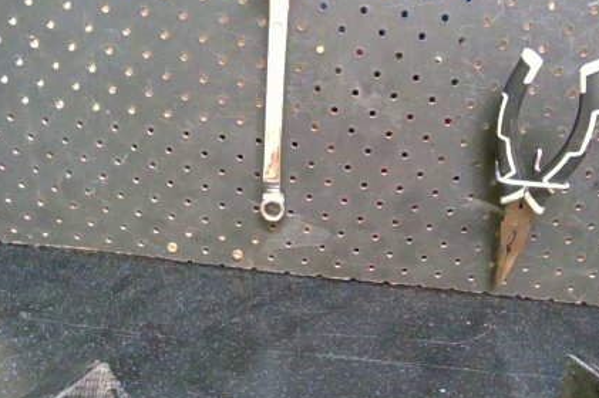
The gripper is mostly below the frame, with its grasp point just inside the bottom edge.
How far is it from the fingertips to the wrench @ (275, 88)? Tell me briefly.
My estimate: 248 millimeters.
